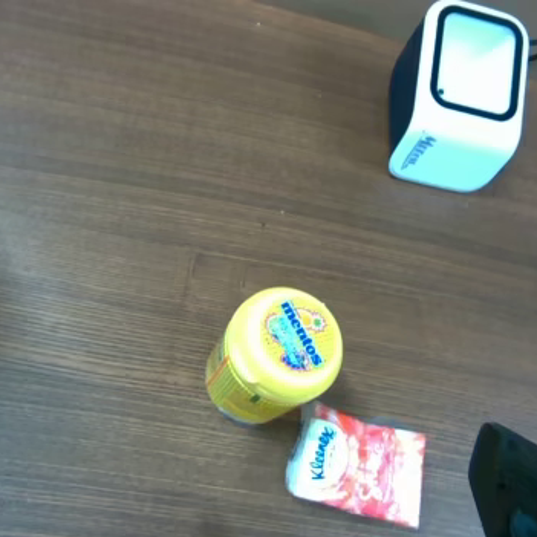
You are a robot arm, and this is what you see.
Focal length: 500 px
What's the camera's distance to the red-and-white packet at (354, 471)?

From the viewpoint of this photo, the red-and-white packet at (354, 471) is 27.5 cm away.

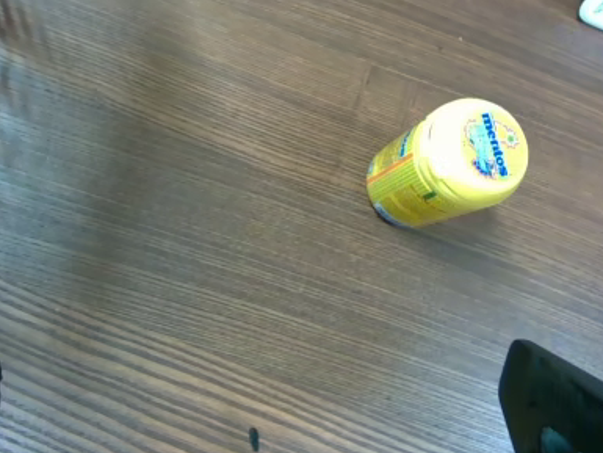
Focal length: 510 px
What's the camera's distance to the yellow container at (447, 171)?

From the viewpoint of this photo, the yellow container at (447, 171) is 24.8 cm away.

